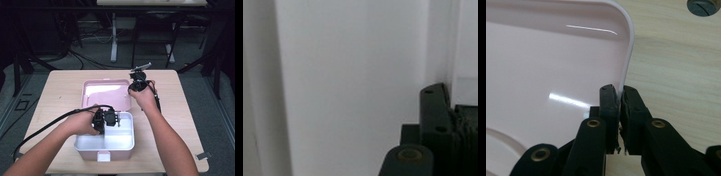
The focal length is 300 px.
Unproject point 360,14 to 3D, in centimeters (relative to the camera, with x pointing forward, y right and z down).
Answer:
(14.2, 0.1, -3.4)

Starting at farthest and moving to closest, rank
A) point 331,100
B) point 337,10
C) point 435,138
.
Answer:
point 331,100
point 337,10
point 435,138

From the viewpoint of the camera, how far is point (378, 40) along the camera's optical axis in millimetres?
145

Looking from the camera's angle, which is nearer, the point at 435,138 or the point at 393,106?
the point at 435,138

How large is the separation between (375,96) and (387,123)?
1.7cm

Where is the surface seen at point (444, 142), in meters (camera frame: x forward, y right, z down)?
(0.078, 0.023, 0.015)

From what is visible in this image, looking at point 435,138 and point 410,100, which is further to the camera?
point 410,100

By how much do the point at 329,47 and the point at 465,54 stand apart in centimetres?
6.6

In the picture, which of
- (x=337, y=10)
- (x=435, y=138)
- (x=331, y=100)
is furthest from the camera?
(x=331, y=100)

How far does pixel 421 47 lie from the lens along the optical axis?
14.1 centimetres

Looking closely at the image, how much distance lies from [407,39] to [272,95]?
7.7 centimetres

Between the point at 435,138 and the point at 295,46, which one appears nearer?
the point at 435,138

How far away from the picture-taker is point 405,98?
155 millimetres

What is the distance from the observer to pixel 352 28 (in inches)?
5.73

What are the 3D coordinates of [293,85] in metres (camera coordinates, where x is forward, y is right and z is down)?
(0.164, -0.033, -0.001)

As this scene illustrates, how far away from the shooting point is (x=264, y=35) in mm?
155

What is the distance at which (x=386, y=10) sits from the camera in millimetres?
138

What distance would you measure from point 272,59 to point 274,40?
0.033ft

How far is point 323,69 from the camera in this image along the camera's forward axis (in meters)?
0.157

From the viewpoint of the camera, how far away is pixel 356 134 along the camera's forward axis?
0.168 m

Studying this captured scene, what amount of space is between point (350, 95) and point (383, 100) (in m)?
0.017

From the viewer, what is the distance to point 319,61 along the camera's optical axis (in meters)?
0.156

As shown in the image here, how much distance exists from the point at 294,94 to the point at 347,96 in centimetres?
2.8
